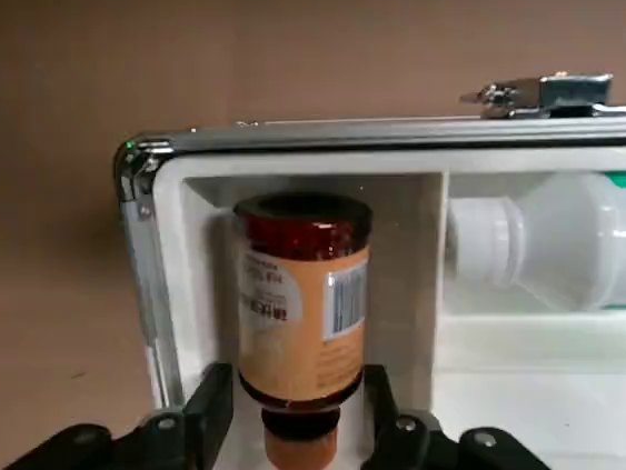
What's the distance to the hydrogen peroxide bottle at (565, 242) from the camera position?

Maybe 0.120 meters.

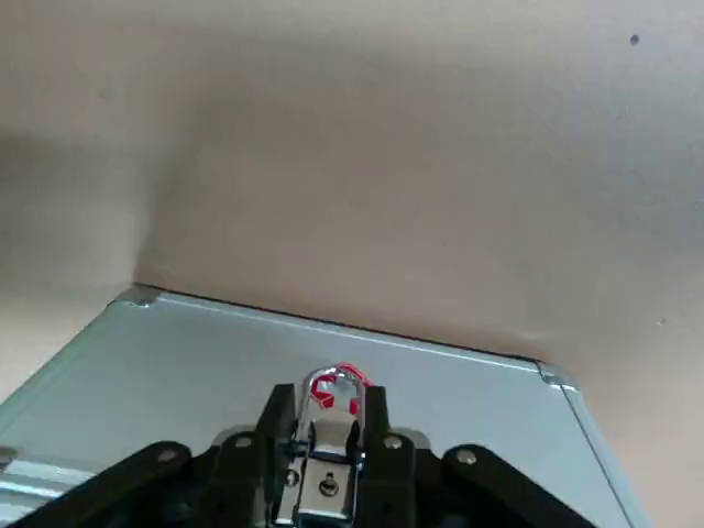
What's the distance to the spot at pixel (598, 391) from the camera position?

Maybe 0.246 meters.

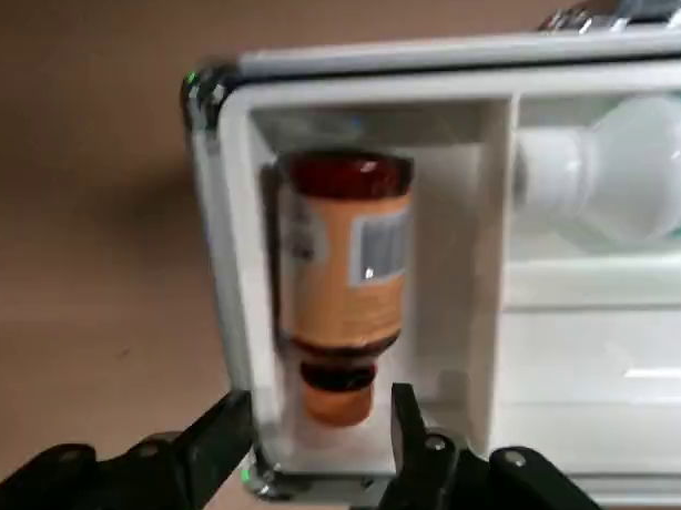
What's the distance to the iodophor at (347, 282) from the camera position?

Maybe 0.134 meters.

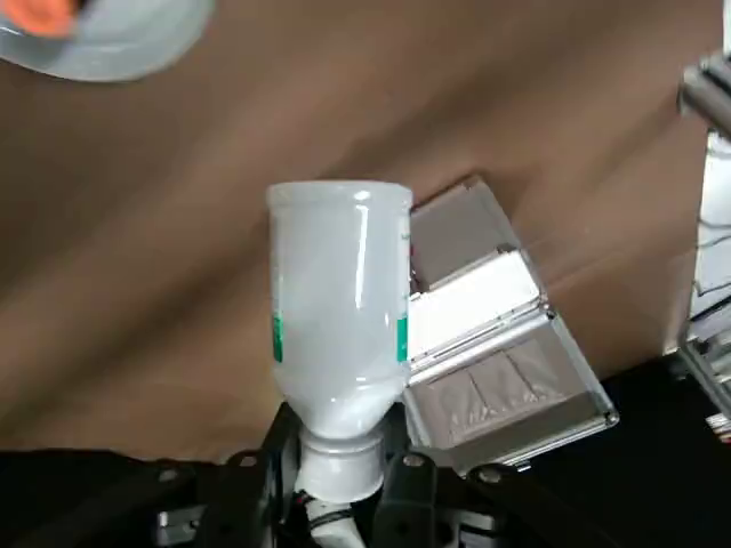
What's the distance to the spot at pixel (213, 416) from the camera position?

Maybe 0.893 meters.

